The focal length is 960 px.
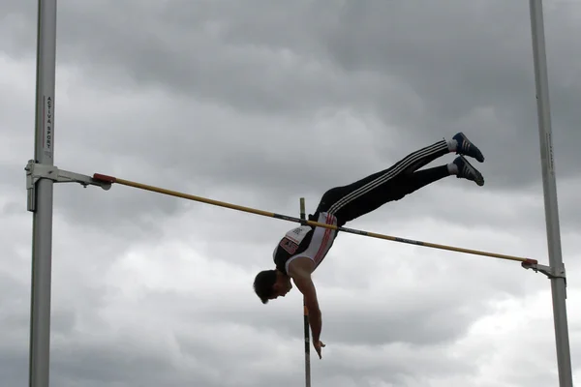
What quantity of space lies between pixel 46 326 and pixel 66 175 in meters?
1.02

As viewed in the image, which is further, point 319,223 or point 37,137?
point 319,223

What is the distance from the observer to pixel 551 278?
10.0 metres

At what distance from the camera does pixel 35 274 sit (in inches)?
245

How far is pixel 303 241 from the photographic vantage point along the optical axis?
8727 millimetres

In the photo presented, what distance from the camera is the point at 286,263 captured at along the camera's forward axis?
8.64 metres

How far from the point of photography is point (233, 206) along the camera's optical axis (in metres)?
7.73

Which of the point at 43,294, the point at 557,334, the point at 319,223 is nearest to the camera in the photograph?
the point at 43,294

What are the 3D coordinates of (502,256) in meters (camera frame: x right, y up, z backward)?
(2.16, -0.65, -9.82)

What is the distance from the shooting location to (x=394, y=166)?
8797 millimetres

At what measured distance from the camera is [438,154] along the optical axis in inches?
344

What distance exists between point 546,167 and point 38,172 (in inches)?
225

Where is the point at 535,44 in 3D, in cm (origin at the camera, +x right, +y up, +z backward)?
(260, 157, -1020)

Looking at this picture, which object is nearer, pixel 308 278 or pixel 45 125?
pixel 45 125

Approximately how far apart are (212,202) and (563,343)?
435 cm

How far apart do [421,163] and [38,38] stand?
3.72 m

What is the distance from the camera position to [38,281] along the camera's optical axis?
20.4ft

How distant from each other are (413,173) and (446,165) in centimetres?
34

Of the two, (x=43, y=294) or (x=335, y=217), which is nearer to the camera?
(x=43, y=294)

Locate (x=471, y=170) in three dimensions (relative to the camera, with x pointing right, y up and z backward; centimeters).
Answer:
(166, 21, -888)

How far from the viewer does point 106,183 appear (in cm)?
677

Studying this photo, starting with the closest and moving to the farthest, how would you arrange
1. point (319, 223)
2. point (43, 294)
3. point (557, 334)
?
point (43, 294) → point (319, 223) → point (557, 334)

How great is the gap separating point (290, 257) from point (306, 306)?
0.68m
